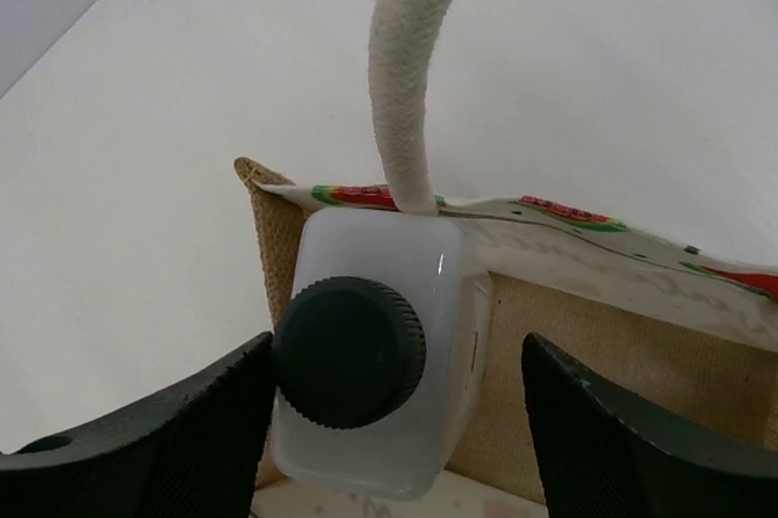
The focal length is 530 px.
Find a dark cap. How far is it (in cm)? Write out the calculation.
Pixel: (371, 346)
Edge pixels: (273, 353), (425, 353)
Span in the image = 425 - 273 = 152 px
Physical span ~ 3.6 cm
Distance = focal length * physical span / span in the image = 530 * 3.6 / 152 = 12.6 cm
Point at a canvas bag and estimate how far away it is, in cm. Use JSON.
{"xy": [629, 346], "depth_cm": 27.4}
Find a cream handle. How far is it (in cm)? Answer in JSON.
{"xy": [412, 63], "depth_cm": 8.6}
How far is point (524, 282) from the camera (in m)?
0.29
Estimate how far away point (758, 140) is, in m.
0.27
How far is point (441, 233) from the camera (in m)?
0.14
